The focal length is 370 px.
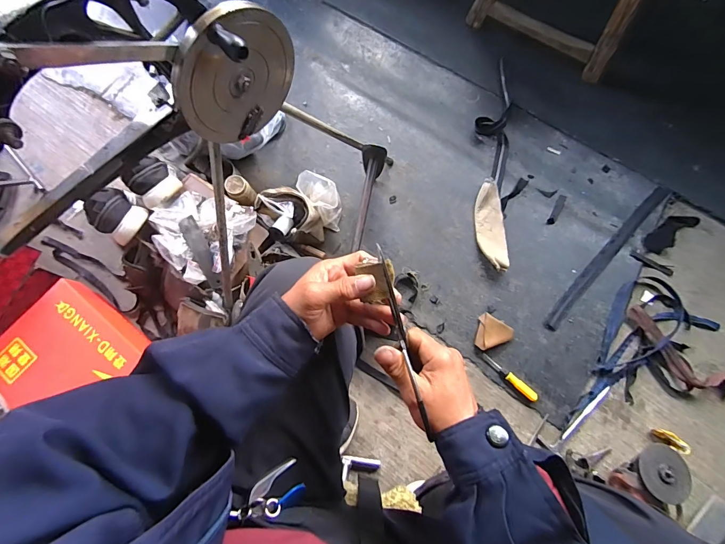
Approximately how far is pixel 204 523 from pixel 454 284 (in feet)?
2.119

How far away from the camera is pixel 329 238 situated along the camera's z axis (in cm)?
82.7

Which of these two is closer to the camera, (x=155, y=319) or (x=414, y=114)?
(x=155, y=319)

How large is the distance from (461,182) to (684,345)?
546 mm

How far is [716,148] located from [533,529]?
36.78 inches

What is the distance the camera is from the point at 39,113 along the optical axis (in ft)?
2.898

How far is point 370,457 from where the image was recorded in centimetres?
71.6

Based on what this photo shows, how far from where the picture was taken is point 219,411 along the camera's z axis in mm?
327

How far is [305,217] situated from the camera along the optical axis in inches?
29.46

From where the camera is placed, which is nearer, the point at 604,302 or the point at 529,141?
the point at 604,302

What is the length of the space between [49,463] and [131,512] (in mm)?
64

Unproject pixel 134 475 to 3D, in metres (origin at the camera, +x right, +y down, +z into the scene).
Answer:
(-0.186, 0.167, 0.305)

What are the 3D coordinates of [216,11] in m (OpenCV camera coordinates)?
(-0.152, -0.270, 0.386)

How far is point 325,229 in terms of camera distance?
32.55 inches

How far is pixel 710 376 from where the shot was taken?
68.8 cm

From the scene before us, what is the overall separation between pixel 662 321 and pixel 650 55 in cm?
79.1

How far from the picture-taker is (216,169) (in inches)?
21.27

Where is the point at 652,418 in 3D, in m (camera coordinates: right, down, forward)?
(0.539, 0.273, 0.692)

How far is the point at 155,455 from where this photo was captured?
311 millimetres

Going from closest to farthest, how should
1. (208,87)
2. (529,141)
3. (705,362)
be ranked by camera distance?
(208,87), (705,362), (529,141)

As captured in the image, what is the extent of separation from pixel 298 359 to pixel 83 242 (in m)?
0.707

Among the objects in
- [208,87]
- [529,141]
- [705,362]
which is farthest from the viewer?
[529,141]

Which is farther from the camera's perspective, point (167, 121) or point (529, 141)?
point (529, 141)
